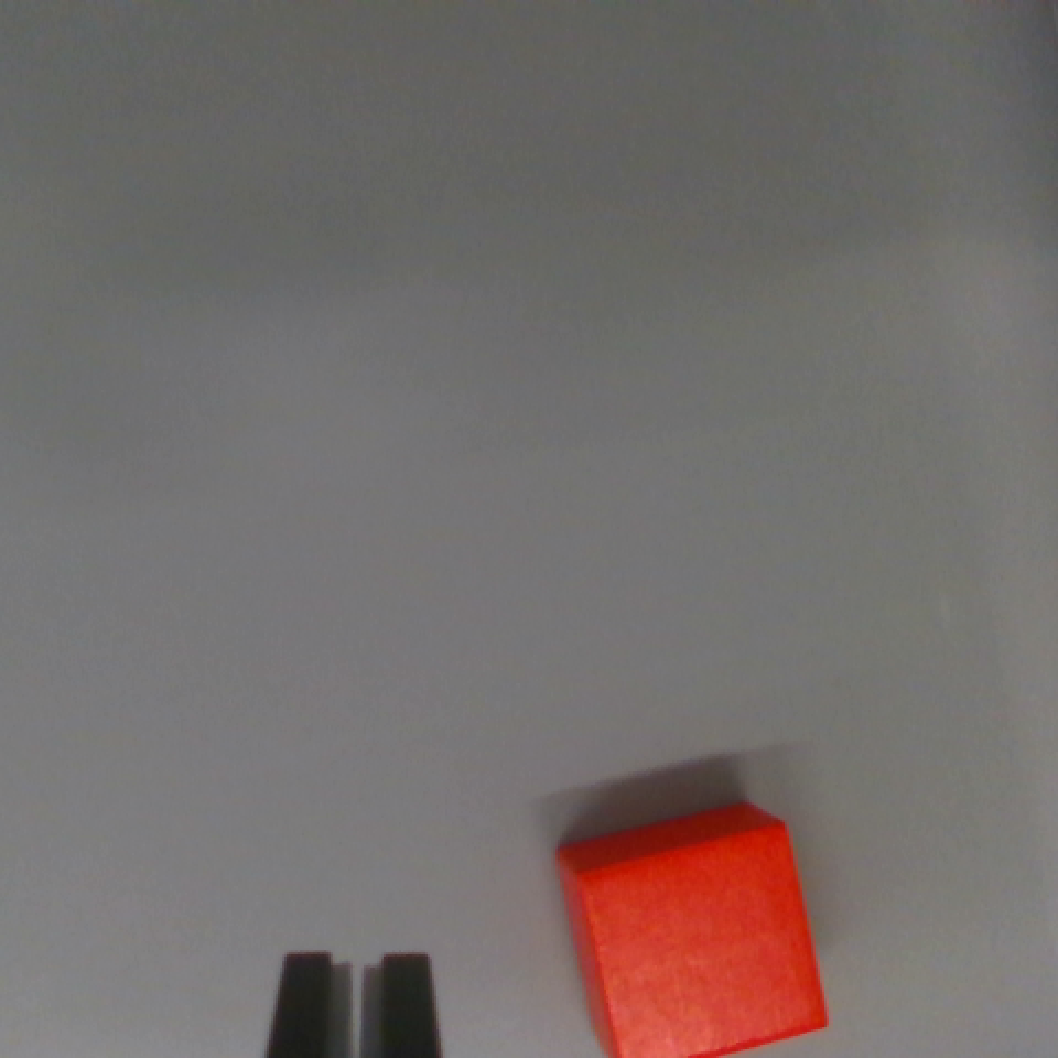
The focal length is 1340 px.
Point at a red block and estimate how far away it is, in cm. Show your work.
Position in the image: (688, 915)
Edges: (583, 962), (805, 913)
Apparent span = sqrt((805 - 583)^2 + (962 - 913)^2) = 227 px
True span ≈ 4.6 cm
Distance = focal length * true span / apparent span = 1340 * 4.6 / 227 = 27.2 cm
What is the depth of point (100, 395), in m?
0.276
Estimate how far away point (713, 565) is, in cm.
29.1
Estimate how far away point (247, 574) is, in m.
0.281
